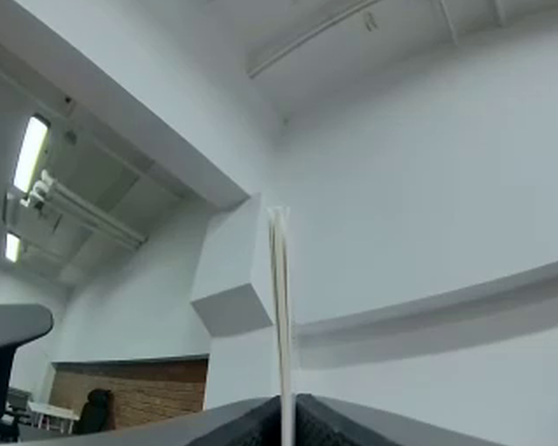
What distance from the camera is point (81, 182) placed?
2.905m

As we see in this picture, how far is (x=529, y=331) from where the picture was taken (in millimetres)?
579

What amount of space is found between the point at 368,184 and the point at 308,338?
0.751 m

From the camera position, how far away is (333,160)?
1452 mm

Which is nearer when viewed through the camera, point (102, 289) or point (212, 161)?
point (212, 161)

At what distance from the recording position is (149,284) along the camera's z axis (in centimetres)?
224.1

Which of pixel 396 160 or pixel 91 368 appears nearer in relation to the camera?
pixel 396 160

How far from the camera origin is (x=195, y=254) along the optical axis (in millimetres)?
1952

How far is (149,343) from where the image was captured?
171.1 cm

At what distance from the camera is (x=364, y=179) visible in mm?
1211

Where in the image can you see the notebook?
[282, 399]

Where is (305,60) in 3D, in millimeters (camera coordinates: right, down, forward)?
(172, -1152, 1761)

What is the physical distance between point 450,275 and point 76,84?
62.53 inches

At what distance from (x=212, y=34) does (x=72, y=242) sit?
12.606 ft

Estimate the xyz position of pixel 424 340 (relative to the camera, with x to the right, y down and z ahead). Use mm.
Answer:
(512, 399, 789)

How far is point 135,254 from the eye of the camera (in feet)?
9.819

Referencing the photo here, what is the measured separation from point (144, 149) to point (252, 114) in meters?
0.828
